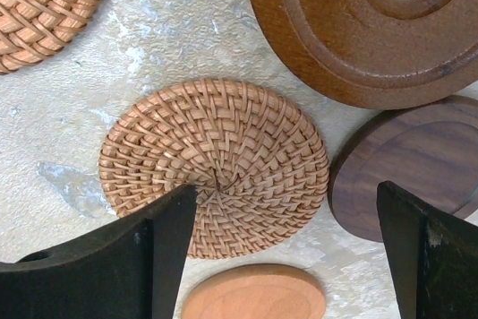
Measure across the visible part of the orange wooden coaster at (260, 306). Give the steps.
Physical size ≈ 8.7 cm
Edge pixels: (182, 317), (324, 299)
Apparent size = √((324 - 182)² + (317 - 299)²) = 143 px
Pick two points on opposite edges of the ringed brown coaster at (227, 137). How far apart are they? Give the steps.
Physical size ≈ 9.5 cm
Edge pixels: (126, 114), (310, 218)
Apparent size = √((310 - 126)² + (218 - 114)²) = 211 px
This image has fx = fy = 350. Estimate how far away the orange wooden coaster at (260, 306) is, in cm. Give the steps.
Depth = focal length · physical size / apparent size = 350 · 8.7 / 143 = 21.3 cm
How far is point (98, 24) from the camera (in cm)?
11.4
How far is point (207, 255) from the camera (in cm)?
18.1
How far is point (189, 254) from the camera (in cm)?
17.8
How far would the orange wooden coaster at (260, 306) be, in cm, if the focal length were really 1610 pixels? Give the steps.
Depth = focal length · physical size / apparent size = 1610 · 8.7 / 143 = 98.0 cm
